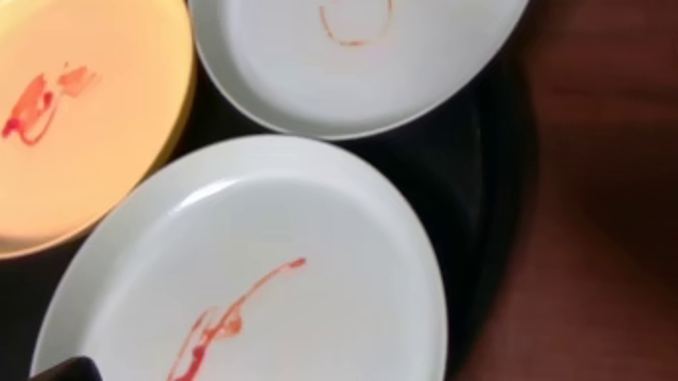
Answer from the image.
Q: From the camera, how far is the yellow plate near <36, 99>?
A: 37 cm or so.
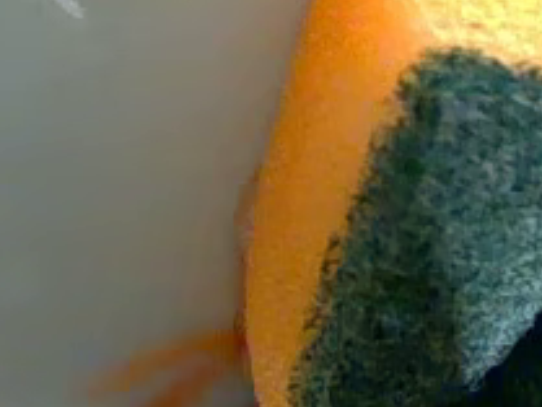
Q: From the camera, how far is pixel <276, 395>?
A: 7 cm or so.
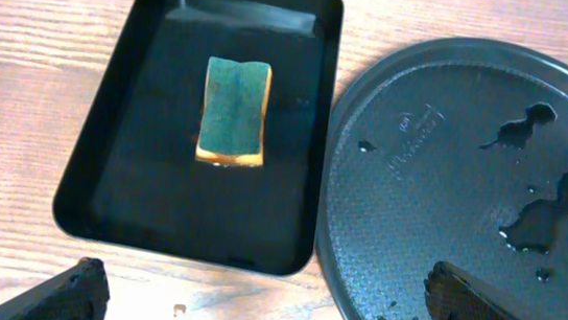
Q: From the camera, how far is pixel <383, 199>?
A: 30 cm or so.
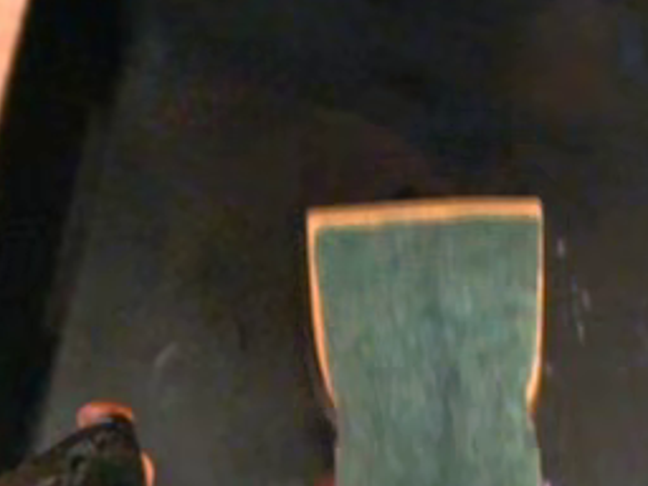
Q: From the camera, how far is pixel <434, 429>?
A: 19 cm or so.
